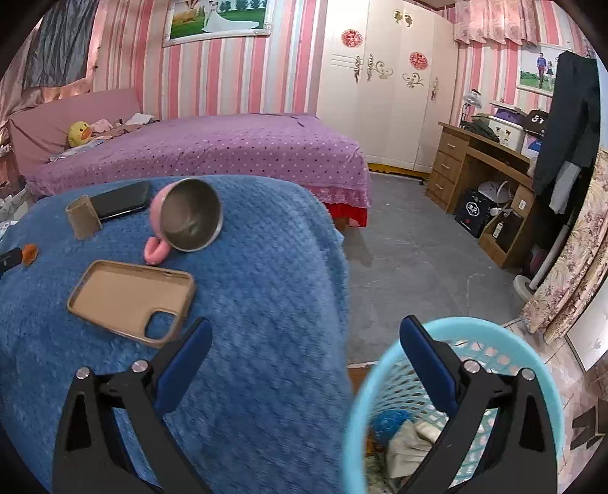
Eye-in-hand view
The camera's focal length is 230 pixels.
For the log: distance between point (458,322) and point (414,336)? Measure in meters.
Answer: around 0.143 meters
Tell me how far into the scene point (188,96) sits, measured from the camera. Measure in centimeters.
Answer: around 212.1 centimeters
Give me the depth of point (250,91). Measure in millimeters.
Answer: around 2231 millimeters
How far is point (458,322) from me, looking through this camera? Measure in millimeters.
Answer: around 185 millimeters
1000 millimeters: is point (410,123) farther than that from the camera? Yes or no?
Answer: yes
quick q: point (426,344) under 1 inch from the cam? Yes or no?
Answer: no
